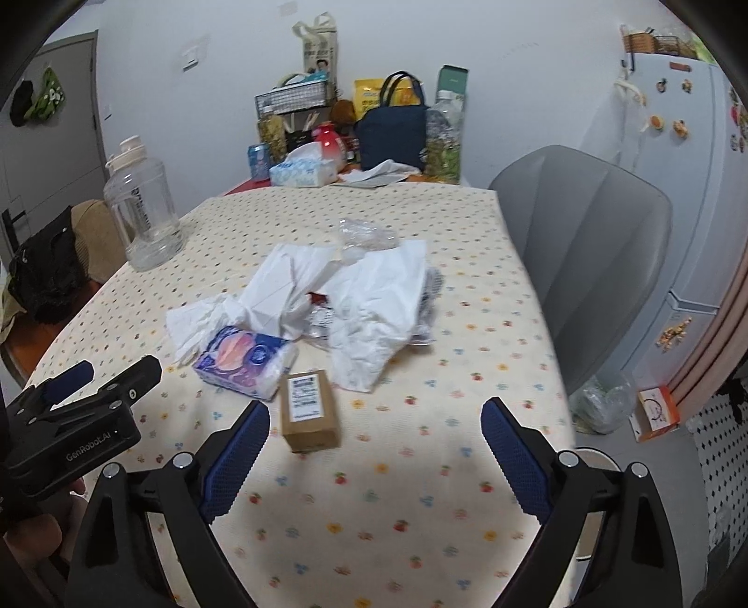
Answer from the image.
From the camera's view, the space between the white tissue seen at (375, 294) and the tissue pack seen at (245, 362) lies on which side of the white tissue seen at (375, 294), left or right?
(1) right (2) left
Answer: (2) left
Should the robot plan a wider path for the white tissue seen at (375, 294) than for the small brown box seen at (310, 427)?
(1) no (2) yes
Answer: (2) yes
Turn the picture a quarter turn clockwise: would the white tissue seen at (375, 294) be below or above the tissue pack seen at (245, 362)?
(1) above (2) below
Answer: (2) below
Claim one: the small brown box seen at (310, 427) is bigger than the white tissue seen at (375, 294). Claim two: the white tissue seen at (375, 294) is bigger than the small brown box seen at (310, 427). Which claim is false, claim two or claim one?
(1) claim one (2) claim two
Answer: (1) claim one
